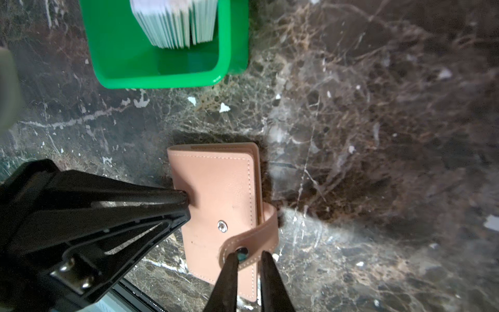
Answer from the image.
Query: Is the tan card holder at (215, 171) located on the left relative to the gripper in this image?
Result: yes
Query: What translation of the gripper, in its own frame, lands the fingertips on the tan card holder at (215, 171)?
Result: 20 mm left, then 29 mm up, then 41 mm forward
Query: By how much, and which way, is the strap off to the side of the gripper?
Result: 8 mm right
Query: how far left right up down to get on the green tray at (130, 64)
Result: 78 mm left, then 90 mm up
